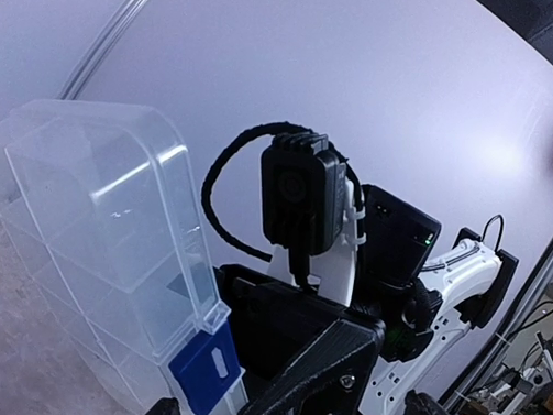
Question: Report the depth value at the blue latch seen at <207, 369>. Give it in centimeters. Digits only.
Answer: 8.8

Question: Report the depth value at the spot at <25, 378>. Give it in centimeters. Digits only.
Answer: 34.7

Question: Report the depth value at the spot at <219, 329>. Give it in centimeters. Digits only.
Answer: 8.8

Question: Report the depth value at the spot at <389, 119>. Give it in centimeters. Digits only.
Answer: 70.0

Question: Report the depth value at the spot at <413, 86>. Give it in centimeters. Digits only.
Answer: 69.5

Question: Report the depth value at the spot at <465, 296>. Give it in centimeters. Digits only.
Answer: 40.2

